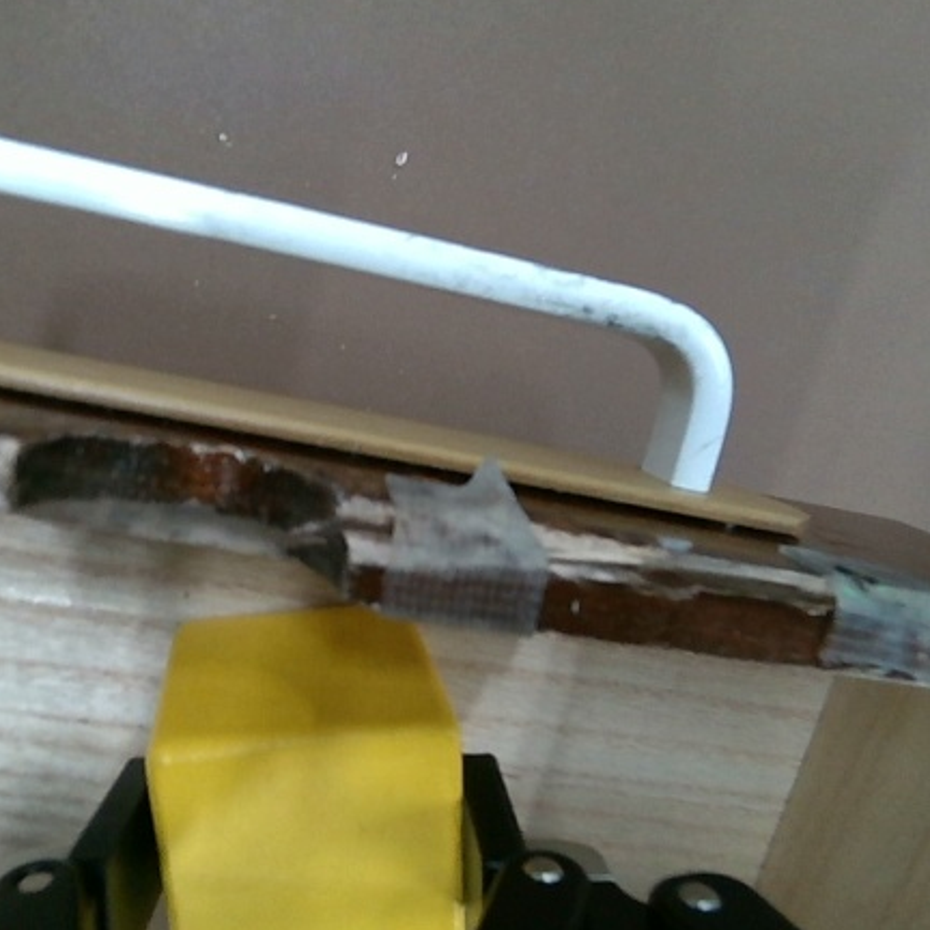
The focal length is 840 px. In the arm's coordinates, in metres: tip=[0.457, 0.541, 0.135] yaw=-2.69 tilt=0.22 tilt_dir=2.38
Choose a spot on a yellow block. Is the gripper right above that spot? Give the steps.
Yellow block: at (298, 799)
Where the gripper would land: (311, 793)
Error right in the picture ~ -0.002 m
Error up in the picture ~ 0.018 m
Picture right, in the arm's axes = (cos(yaw), sin(yaw)) = (cos(-2.69), sin(-2.69)) = (-0.900, -0.436)
Picture up, in the arm's axes = (-sin(yaw), cos(yaw)) = (0.436, -0.900)
Move = error right * picture right + error up * picture up = -0.002 * (-0.900, -0.436) + 0.018 * (0.436, -0.900) = (0.010, -0.015) m
Target = tip + move = (0.457, 0.541) + (0.010, -0.015) = (0.467, 0.526) m
Distance to move = sqrt(0.010**2 + (-0.015)**2) = 0.018 m
Lined up (within 0.02 m)? 0.018 < 0.02, so yes
